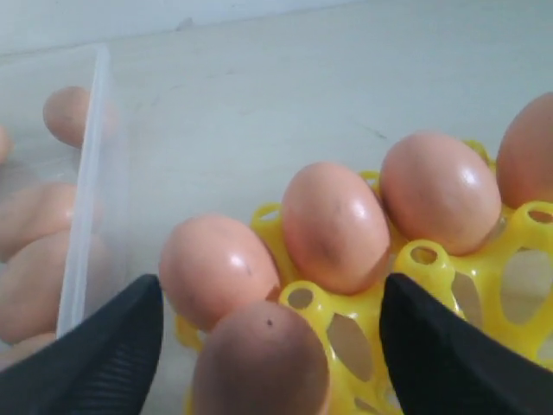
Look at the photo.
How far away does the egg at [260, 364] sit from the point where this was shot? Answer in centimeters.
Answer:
approx. 9.9 centimeters
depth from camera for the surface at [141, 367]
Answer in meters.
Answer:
approx. 0.104 meters
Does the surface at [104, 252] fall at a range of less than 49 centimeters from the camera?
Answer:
yes
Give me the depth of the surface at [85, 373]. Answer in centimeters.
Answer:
approx. 7.6 centimeters
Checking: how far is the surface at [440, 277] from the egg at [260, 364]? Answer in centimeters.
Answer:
approx. 7.5 centimeters
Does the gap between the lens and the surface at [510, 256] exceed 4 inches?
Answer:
yes
